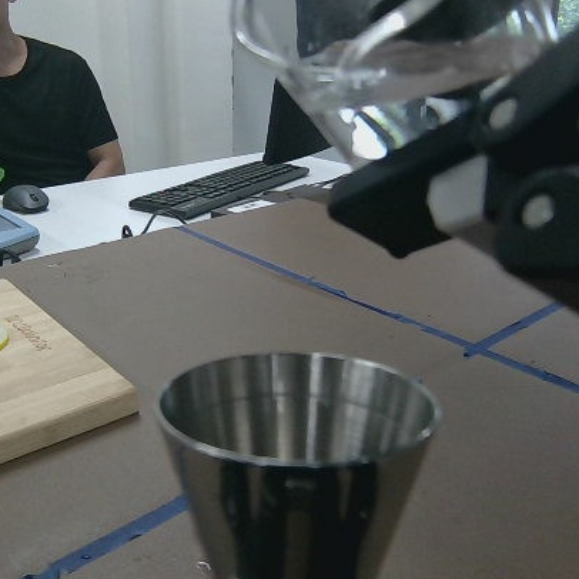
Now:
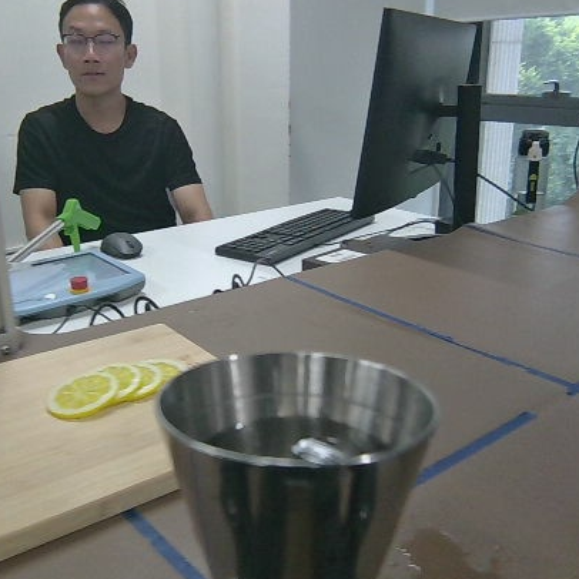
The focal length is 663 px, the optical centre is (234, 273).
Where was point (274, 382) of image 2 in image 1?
moved
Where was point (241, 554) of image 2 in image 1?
on the gripper
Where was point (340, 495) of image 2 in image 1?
on the gripper
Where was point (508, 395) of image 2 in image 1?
hidden
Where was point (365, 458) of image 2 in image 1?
on the gripper
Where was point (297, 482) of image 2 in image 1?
on the gripper
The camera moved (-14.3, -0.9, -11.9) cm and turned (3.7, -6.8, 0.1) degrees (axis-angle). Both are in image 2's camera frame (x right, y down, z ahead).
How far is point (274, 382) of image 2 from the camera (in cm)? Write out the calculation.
Match in image 1: it moved, so can't triangulate
Depth by eye: about 13.6 cm
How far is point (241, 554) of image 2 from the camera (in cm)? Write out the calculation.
Match in image 1: it moves with the camera, so can't triangulate
Depth by eye: about 10.5 cm
